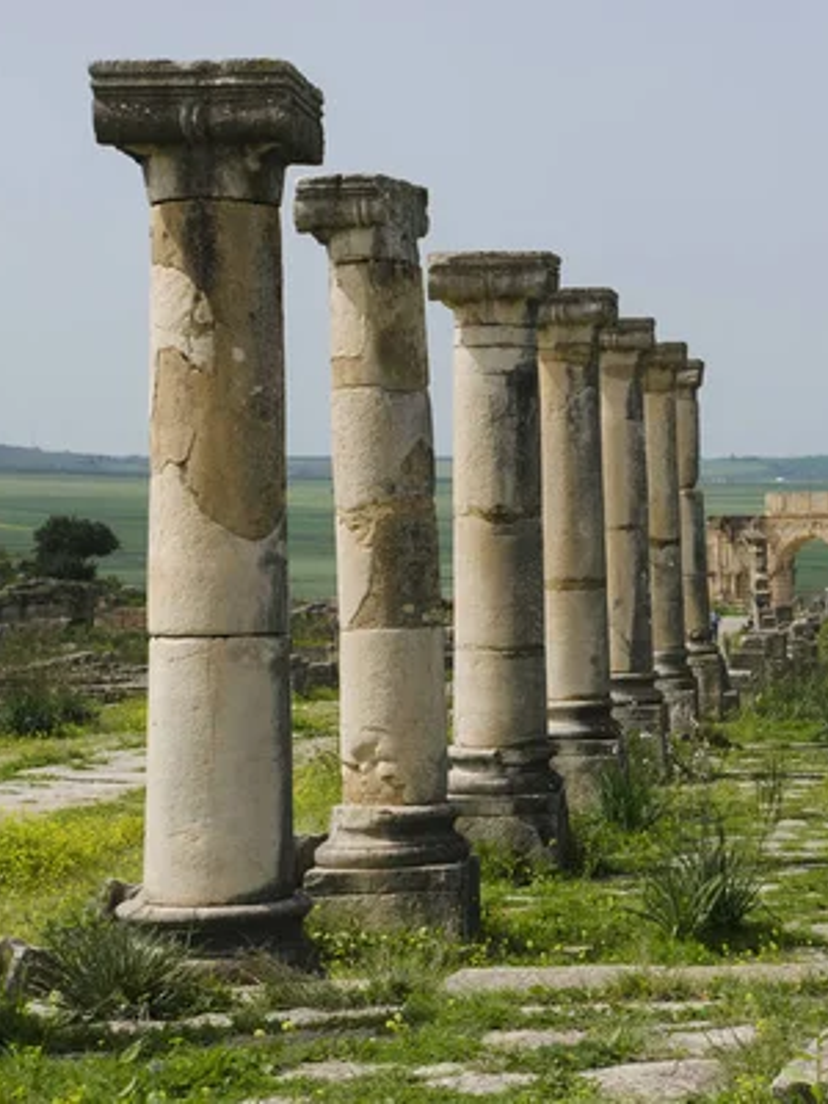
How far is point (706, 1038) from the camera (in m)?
8.211
